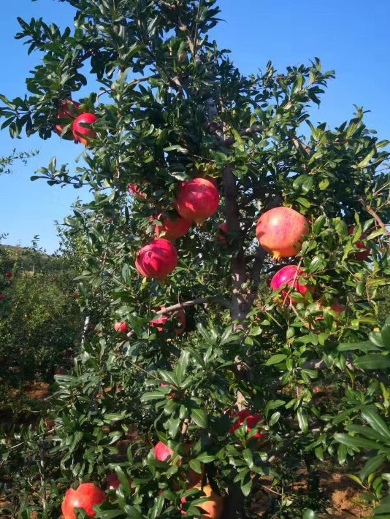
For the ripe pomegranate located at x=281, y=231, is its width over 2 inches? Answer yes or no.
yes

the thick branch located at x=193, y=304 how wide
That'd be about 0.5 inches.

Which is nearer to the camera, would you say: the thick branch located at x=193, y=304 or the ripe pomegranate located at x=281, y=231?
Looks like the ripe pomegranate.

